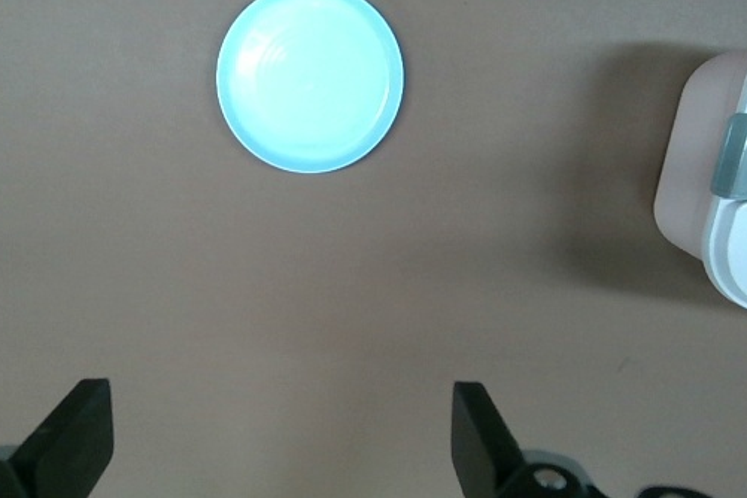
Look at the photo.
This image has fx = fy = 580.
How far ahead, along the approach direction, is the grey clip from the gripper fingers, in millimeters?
Approximately 270 mm
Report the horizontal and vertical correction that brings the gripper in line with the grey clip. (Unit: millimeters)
Right: 329 mm, up: 68 mm
